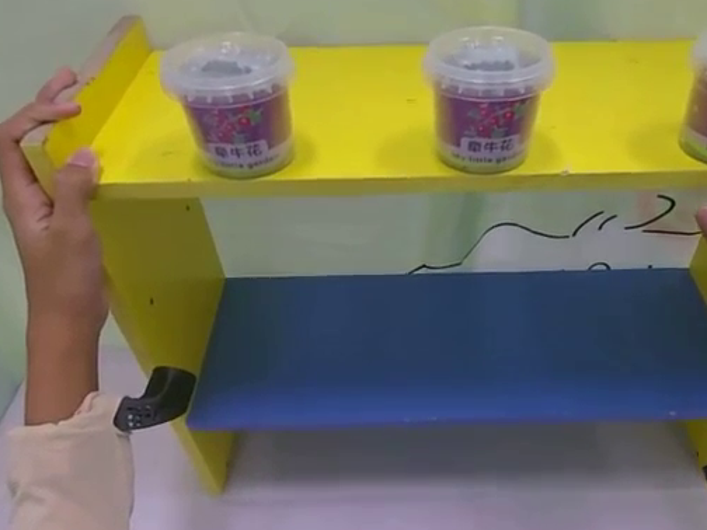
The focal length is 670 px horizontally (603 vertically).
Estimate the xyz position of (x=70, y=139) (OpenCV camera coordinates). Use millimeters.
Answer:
(-162, -79, 411)

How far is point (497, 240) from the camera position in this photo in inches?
28.32

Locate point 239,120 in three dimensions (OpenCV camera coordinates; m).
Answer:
(-0.057, -0.081, 0.360)

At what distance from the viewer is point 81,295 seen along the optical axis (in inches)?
15.87

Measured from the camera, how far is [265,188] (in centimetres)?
39.9

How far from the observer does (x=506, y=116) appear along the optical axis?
0.35 meters

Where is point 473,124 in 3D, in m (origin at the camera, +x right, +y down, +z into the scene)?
(0.063, -0.081, 0.355)

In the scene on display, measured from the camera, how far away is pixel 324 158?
1.341 ft

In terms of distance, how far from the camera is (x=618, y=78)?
47.1 centimetres

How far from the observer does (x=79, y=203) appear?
38.5 cm

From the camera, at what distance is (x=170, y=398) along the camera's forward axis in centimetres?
41.3

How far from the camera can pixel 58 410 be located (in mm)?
395
